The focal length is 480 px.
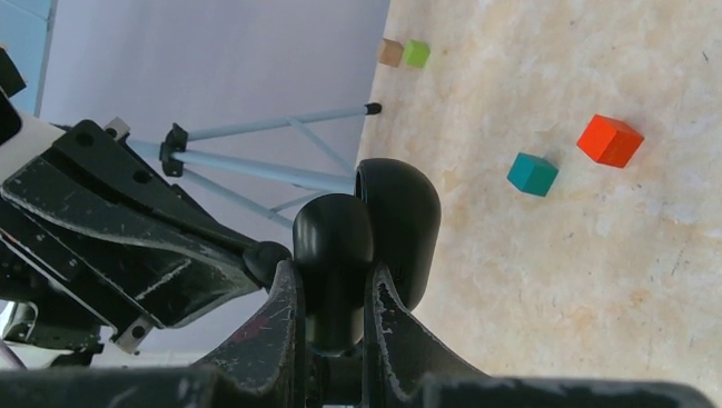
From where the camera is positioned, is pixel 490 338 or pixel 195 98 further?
pixel 195 98

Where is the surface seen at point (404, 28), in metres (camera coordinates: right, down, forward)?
(0.066, -0.268, 0.735)

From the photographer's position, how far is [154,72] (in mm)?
756

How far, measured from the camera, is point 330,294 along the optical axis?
114 mm

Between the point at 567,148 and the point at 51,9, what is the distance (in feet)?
1.718

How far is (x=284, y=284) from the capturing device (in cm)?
11.9

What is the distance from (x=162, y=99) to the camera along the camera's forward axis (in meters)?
0.770

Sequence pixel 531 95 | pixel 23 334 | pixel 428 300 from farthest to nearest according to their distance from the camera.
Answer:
pixel 428 300
pixel 531 95
pixel 23 334

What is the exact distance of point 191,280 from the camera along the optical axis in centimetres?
21.7

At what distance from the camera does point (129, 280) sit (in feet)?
0.730

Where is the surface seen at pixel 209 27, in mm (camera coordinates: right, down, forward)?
(-241, -281, 760)

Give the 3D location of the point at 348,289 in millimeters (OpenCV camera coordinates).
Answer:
(-3, 21, 116)

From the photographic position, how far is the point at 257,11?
0.773 metres

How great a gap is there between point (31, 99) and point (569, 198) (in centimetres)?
55.1

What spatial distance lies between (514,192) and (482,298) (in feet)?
0.340

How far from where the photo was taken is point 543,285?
1.258ft

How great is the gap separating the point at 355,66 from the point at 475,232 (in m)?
0.464

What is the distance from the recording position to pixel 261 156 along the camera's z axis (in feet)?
2.704

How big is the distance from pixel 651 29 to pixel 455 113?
24.4 cm

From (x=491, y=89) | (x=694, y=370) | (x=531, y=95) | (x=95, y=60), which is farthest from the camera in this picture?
(x=95, y=60)

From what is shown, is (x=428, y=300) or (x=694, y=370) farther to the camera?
(x=428, y=300)

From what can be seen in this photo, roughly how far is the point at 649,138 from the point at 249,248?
0.272m
